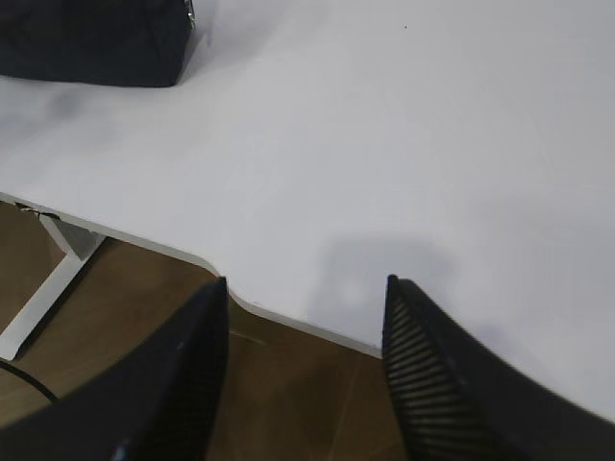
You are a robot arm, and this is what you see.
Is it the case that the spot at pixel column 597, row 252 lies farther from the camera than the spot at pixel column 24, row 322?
No.
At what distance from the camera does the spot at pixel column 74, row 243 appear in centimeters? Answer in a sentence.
By my estimate, the spot at pixel column 74, row 243 is 112.5 centimeters from the camera.
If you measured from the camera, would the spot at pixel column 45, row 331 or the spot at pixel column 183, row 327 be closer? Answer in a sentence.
Looking at the spot at pixel column 45, row 331 and the spot at pixel column 183, row 327, the camera sits closer to the spot at pixel column 183, row 327.
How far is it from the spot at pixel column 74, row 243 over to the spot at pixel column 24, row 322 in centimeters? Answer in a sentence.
The real-world distance between the spot at pixel column 74, row 243 and the spot at pixel column 24, row 322 is approximately 22.2 centimeters.
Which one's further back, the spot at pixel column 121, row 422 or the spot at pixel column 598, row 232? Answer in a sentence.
Between the spot at pixel column 121, row 422 and the spot at pixel column 598, row 232, the object deeper in the scene is the spot at pixel column 598, row 232.
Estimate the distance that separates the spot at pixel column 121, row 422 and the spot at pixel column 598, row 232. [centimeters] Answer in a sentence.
Measured in 3D, the distance from the spot at pixel column 121, row 422 to the spot at pixel column 598, row 232 is 44.3 centimeters.
